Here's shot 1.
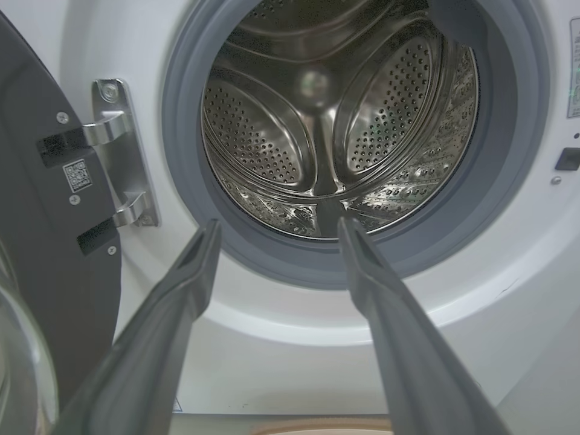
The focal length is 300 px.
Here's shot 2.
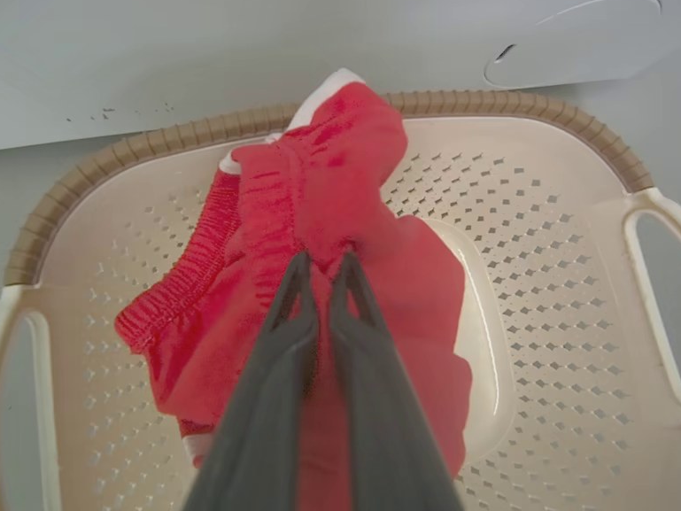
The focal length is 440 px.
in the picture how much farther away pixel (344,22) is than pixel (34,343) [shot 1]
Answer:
40.9 centimetres farther.
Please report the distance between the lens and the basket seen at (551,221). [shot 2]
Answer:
About 27.2 centimetres from the camera.
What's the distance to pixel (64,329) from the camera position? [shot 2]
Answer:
Its depth is about 19.9 centimetres.
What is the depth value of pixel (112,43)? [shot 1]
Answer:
The depth is 22.3 centimetres.
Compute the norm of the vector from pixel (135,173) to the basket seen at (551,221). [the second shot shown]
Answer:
Just about 23.8 centimetres.
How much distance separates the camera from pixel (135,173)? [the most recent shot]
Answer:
It's about 20.2 centimetres away.
